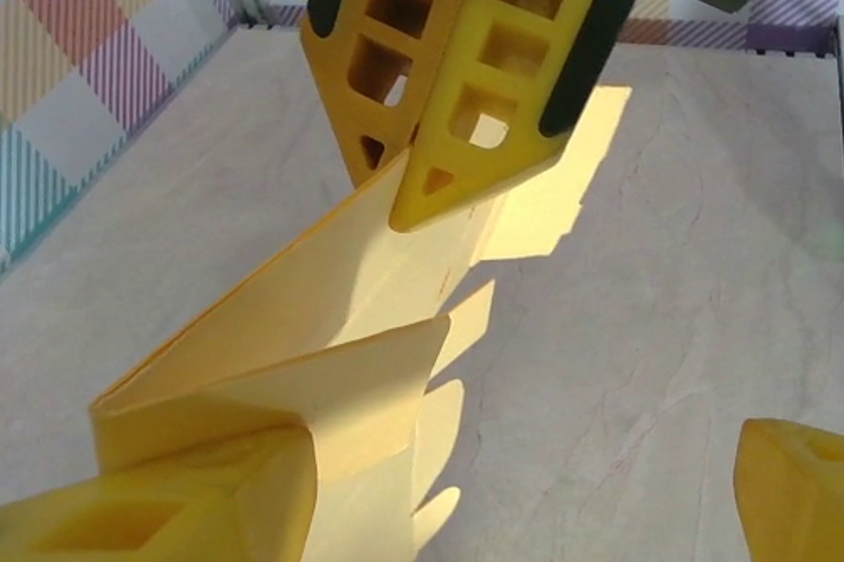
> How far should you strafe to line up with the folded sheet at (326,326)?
Close to 3.2 cm to the left.
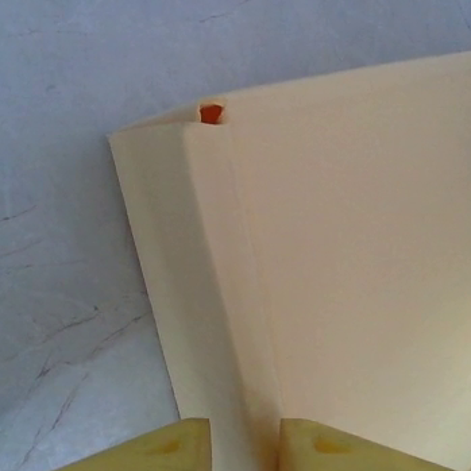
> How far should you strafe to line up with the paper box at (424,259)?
Close to 3.8 cm to the right.
